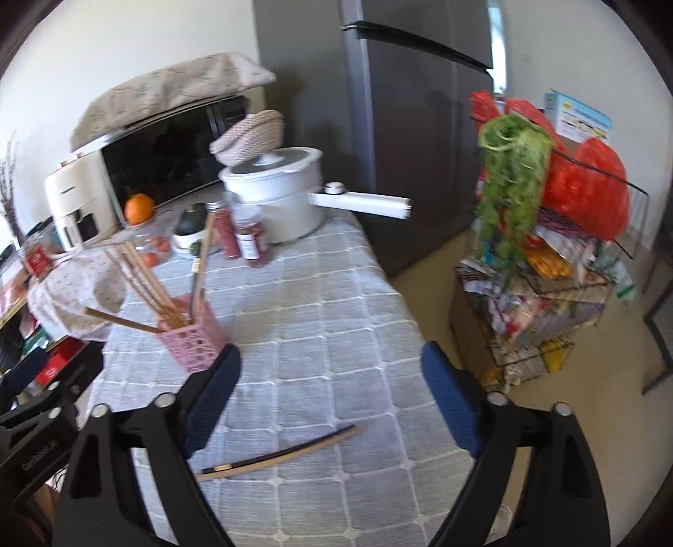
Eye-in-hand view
What distance separates pixel (340, 370) from the camera? Answer: 0.34 metres
What distance separates pixel (197, 389) from the camera? Answer: 0.07 metres
What distance separates pixel (532, 285) from the camera? Answer: 0.29 metres
What distance separates pixel (319, 246) from the camera? Answer: 0.57 metres
What distance separates pixel (205, 105) from the camera? Answer: 0.54 metres
What distance separates pixel (204, 255) from the camera? Answer: 0.32 metres
how far away is pixel (462, 159) from the camera in this shot Answer: 0.83 metres
I'd like to know the distance between pixel (204, 255) and pixel (205, 105). Answer: 0.53 metres
